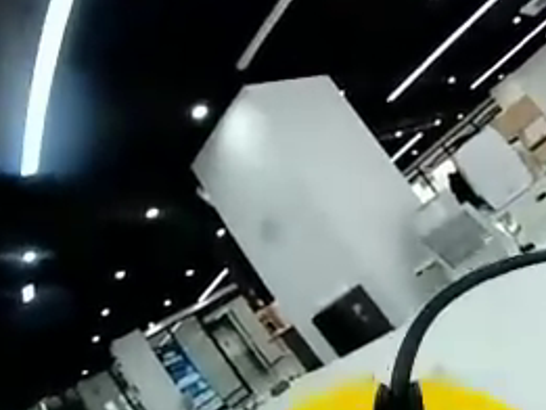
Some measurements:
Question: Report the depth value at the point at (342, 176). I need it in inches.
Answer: 128.2

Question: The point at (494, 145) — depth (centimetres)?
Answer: 215.5

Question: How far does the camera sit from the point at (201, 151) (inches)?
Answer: 149.9

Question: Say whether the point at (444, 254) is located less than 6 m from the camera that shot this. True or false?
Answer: True.

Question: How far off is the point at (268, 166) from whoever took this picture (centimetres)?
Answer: 328.6

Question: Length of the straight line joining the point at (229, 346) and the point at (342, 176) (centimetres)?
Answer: 260.3

